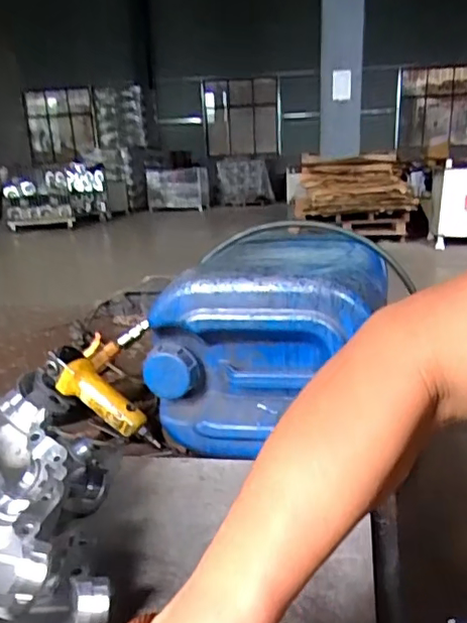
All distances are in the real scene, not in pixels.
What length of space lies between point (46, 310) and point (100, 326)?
0.235m

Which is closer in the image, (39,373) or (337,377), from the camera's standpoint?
(337,377)

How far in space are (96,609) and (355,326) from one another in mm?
390

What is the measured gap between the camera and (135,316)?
136.3 cm

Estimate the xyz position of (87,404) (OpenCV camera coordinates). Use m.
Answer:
(-0.203, 0.132, 0.792)

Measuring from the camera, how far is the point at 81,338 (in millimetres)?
1200

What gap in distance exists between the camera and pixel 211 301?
0.663m

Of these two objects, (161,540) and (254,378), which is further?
(254,378)

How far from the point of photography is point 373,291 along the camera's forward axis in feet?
2.209

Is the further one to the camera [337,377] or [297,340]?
[297,340]

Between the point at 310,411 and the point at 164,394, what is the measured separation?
46.0 centimetres

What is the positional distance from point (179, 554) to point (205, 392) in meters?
0.244

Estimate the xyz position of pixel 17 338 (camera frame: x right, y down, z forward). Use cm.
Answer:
(-49.0, 6.6, 132.2)

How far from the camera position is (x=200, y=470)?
0.671 m

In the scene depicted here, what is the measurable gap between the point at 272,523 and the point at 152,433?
55.4cm

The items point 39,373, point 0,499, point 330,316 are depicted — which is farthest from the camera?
point 39,373

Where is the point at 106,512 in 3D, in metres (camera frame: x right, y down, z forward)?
(-0.135, 0.213, 0.585)

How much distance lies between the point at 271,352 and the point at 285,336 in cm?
4.6

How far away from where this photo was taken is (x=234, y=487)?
62.8 cm

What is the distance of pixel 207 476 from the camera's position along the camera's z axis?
0.656m

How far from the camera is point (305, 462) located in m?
0.254

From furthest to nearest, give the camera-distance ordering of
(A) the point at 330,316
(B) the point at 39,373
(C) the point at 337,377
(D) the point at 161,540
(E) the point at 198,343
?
(B) the point at 39,373
(E) the point at 198,343
(A) the point at 330,316
(D) the point at 161,540
(C) the point at 337,377

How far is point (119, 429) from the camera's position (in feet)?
2.530
